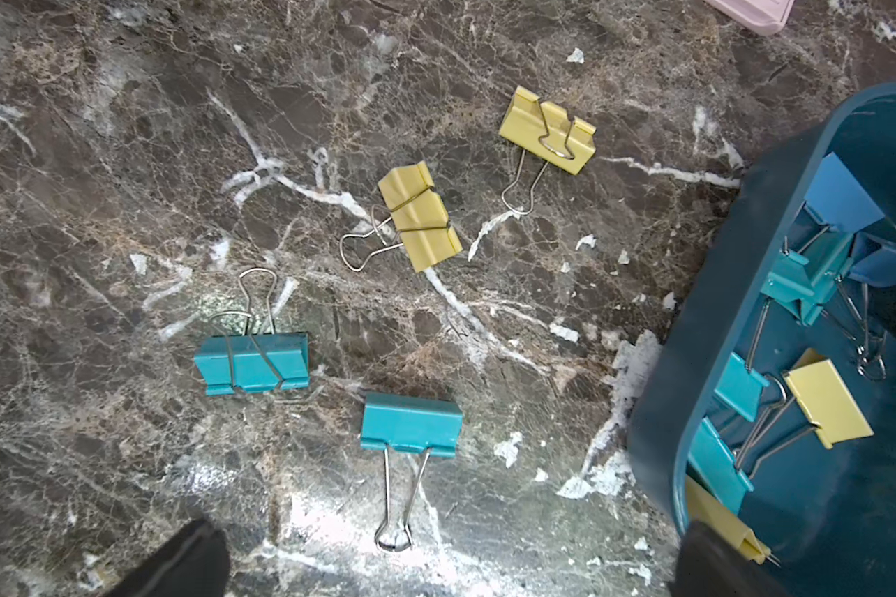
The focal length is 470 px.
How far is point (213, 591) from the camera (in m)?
0.090
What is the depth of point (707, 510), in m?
0.244
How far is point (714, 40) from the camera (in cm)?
28.5
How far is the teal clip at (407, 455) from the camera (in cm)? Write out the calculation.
Actual size ≈ 8.2 cm
Edge pixels: (395, 551), (415, 398)
Size in pixels = √((415 - 395)² + (551 - 398)²) = 154 px
Distance from the camera = focal length · actual size / size in pixels = 470 · 8.2 / 154 = 25.0 cm
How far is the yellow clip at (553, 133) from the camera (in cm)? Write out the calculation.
Actual size ≈ 5.1 cm
Edge pixels: (508, 111), (593, 153)
Size in pixels = √((593 - 508)² + (153 - 111)²) = 95 px
Distance from the camera = focal length · actual size / size in pixels = 470 · 5.1 / 95 = 25.2 cm
